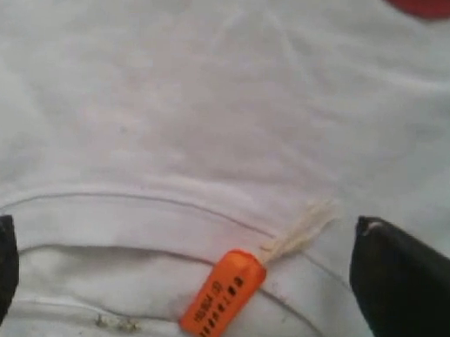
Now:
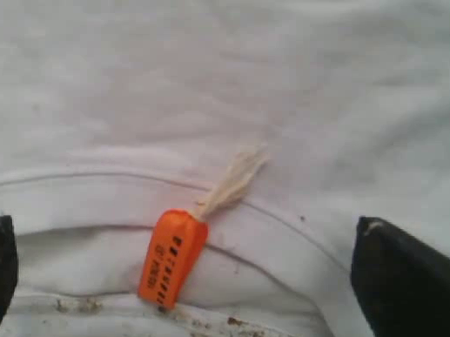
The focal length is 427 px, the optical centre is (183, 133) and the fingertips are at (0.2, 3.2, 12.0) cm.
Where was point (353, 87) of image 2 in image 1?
[432, 163]
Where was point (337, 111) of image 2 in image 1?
[412, 182]
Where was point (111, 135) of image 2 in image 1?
[189, 167]
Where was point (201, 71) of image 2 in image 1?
[287, 123]
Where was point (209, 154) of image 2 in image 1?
[280, 202]
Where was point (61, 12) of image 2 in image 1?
[169, 48]
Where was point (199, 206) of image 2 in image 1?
[264, 251]
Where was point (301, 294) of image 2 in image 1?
out of view
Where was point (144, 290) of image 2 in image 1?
[189, 322]
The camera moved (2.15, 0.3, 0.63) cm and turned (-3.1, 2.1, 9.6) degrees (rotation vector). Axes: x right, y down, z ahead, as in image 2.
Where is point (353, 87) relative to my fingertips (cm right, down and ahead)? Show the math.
Same point in image 1: (432, 163)
Lens distortion: small
With the camera's turn undone = (432, 163) rotated by (3.1, -2.1, -9.6) degrees = (411, 100)
Shift in x = 411 - 353 = 58 px
Pixels from centre = 411 - 183 = 228 px
Depth = (focal length * move right - pixels from centre * move ahead) / shift = (427 * 2.15 - 228 * 0.63) / 58 = (918.05 - 143.64) / 58 = 774.41 / 58 = 13.4 cm
Right of the camera = (x - centre x) * depth / focal length = (353 - 183) * 13.4 / 427 = 5.3 cm
Down from the camera = (y - centre y) * depth / focal length = (87 - 133) * 13.4 / 427 = -1.4 cm
Offset = (right, down, depth) - fingertips = (5.3, -1.4, 13.4) - (0.2, 3.2, 12.0) = (5.1, -4.6, 1.4) cm
Between the fingers? no
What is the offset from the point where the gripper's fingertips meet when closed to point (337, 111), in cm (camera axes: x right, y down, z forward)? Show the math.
Same point in image 1: (412, 182)
Lens distortion: small
With the camera's turn undone = (412, 182) rotated by (3.1, -2.1, -9.6) degrees = (395, 121)
Shift in x = 395 - 337 = 58 px
Pixels from centre = 395 - 183 = 212 px
Depth = (focal length * move right - pixels from centre * move ahead) / shift = (427 * 2.15 - 212 * 0.63) / 58 = (918.05 - 133.56) / 58 = 784.49 / 58 = 13.5 cm
Right of the camera = (x - centre x) * depth / focal length = (337 - 183) * 13.5 / 427 = 4.9 cm
Down from the camera = (y - centre y) * depth / focal length = (111 - 133) * 13.5 / 427 = -0.7 cm
Offset = (right, down, depth) - fingertips = (4.9, -0.7, 13.5) - (0.2, 3.2, 12.0) = (4.7, -3.9, 1.5) cm
Between the fingers? no
